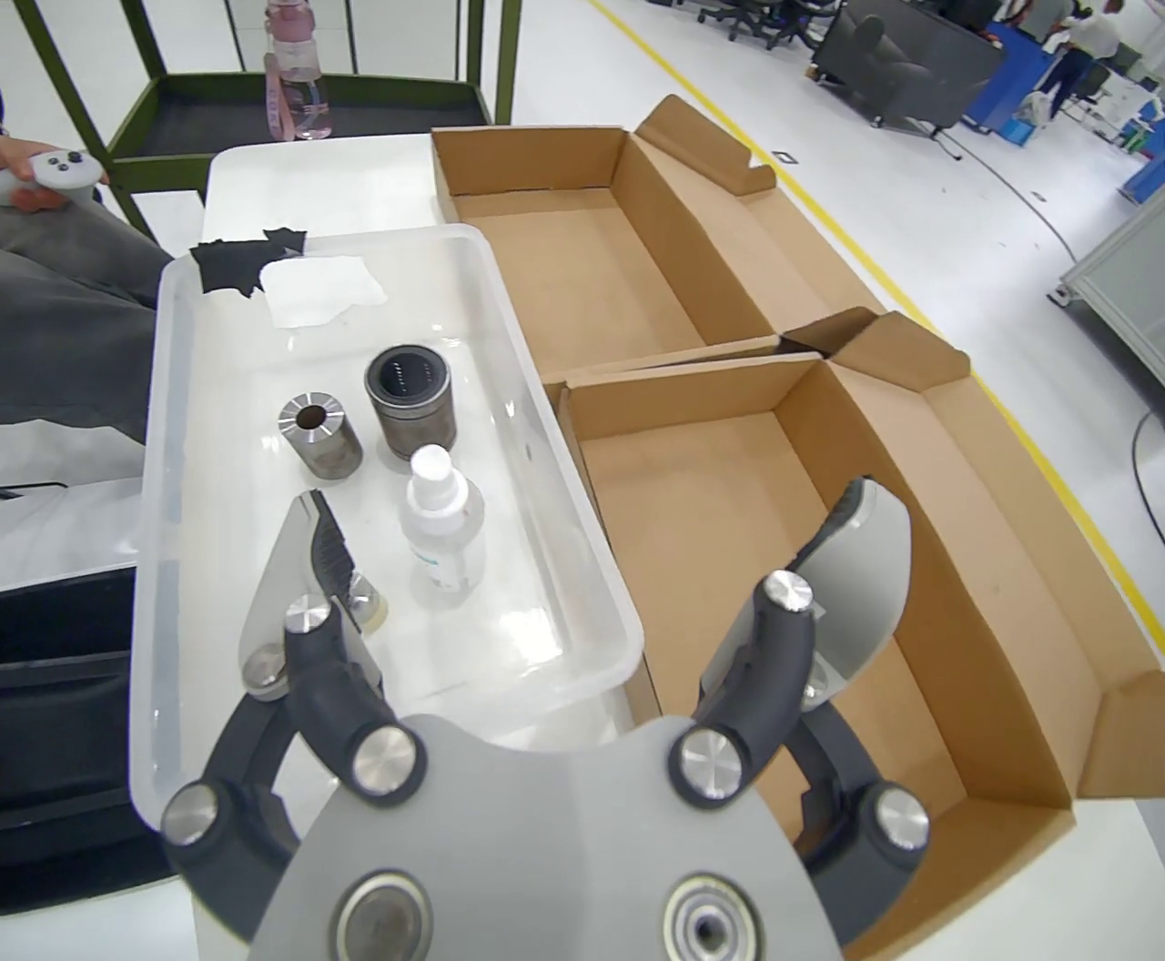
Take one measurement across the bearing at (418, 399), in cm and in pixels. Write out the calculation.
Real size ≈ 4.6 cm
Opposite edges: (375, 410), (451, 391)
Size in pixels = √((451 - 375)² + (410 - 391)²) = 78 px
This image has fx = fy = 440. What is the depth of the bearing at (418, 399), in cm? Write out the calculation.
Distance = focal length · real size / size in pixels = 440 · 4.6 / 78 = 25.9 cm
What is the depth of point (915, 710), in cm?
27.3
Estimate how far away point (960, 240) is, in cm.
193.4
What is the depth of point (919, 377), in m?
0.402
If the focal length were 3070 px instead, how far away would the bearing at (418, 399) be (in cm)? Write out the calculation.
Distance = focal length · real size / size in pixels = 3070 · 4.6 / 78 = 181.1 cm
